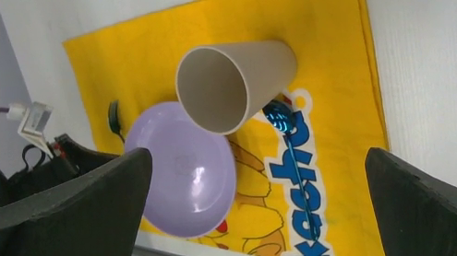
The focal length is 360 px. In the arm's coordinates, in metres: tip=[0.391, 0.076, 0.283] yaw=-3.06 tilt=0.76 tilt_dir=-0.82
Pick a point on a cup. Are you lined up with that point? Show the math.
Cup: pixel (225, 87)
Where the gripper would land if lowered vertically: (392, 59)
Error right in the picture ≈ -0.162 m
Error up in the picture ≈ -0.038 m
Picture right, in the arm's axes = (cos(yaw), sin(yaw)) = (cos(-3.06), sin(-3.06)) = (-0.997, -0.082)
Picture up, in the arm's axes = (-sin(yaw), cos(yaw)) = (0.082, -0.997)
Move = error right × picture right + error up × picture up = -0.162 × (-0.997, -0.082) + (-0.038) × (0.082, -0.997) = (0.158, 0.051) m
New position = tip + move = (0.391, 0.076) + (0.158, 0.051) = (0.549, 0.127) m
Distance to move = √(0.158² + 0.051²) = 0.166 m
Lined up (within 0.02 m)? 0.166 ≥ 0.02, so no
